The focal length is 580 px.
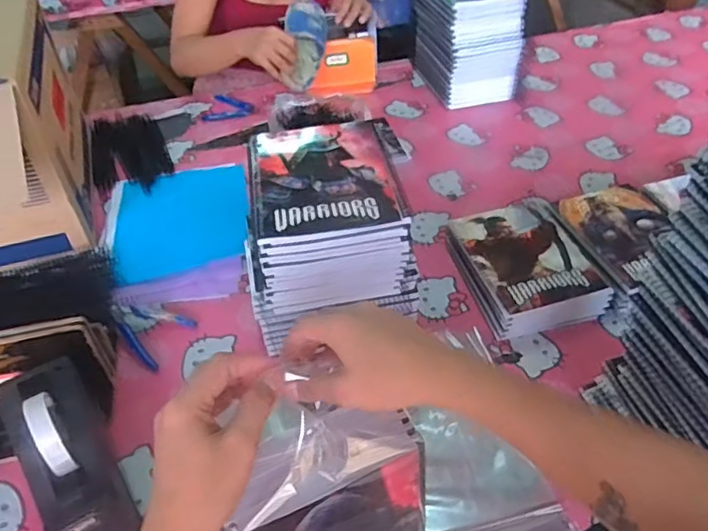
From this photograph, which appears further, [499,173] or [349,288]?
[499,173]

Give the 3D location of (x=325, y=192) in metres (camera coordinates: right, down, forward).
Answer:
(-0.031, -0.081, 0.647)

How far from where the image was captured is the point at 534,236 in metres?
0.846

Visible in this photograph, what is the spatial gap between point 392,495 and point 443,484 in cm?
20.1

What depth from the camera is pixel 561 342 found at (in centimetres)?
77.7

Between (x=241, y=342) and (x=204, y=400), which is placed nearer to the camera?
(x=204, y=400)

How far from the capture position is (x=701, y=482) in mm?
315

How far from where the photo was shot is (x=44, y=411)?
1.940 ft

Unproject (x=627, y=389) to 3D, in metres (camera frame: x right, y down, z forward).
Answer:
(0.278, 0.126, 0.585)

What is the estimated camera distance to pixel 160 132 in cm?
121.7

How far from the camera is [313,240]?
61.4 centimetres

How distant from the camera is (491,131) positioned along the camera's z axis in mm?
1181

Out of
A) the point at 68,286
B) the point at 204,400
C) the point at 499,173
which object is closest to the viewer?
the point at 204,400

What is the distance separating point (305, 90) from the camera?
4.071ft

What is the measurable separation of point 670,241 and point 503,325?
0.319 m

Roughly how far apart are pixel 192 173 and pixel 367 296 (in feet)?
1.886

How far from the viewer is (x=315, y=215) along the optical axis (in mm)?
621

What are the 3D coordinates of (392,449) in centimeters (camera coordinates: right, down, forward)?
(3.0, 14.2, 45.3)

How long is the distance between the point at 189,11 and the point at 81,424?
1006mm

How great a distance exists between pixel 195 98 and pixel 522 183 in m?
0.765

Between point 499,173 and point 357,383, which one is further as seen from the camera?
point 499,173

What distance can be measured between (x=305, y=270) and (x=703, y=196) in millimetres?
391

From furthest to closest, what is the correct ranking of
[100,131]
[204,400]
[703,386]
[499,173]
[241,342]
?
[100,131] → [499,173] → [241,342] → [703,386] → [204,400]
